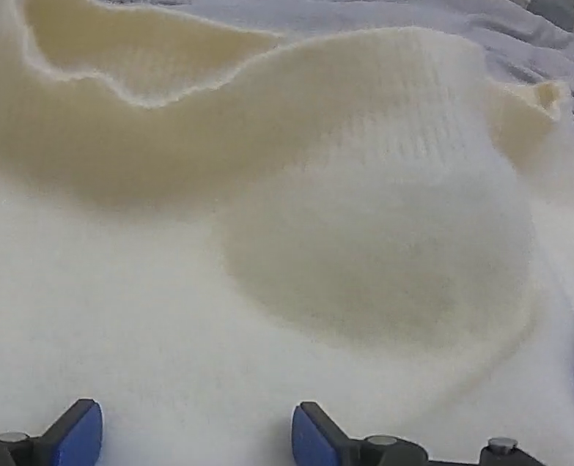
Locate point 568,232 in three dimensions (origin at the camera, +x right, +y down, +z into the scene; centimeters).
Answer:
(16.4, -0.4, 28.7)

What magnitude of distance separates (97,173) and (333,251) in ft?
0.29

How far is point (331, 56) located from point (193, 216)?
0.242 ft

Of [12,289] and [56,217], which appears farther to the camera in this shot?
[56,217]

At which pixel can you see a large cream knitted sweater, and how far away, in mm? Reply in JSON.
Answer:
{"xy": [124, 265], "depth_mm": 173}

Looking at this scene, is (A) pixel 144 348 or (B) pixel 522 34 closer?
(A) pixel 144 348

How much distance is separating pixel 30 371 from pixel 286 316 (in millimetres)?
81

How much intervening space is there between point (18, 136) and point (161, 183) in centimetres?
6.1

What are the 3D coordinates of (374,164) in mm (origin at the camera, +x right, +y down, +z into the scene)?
(30, -23, 181)

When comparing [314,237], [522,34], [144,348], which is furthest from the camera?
[522,34]

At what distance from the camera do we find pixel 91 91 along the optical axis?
0.18m

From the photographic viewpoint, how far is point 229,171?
0.19 metres

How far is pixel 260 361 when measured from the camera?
15.9 centimetres

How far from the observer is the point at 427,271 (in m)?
0.18

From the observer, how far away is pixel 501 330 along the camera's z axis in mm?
186

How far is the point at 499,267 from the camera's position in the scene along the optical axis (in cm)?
18.7

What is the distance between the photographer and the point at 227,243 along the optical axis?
18.4 cm

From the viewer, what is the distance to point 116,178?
18.7cm
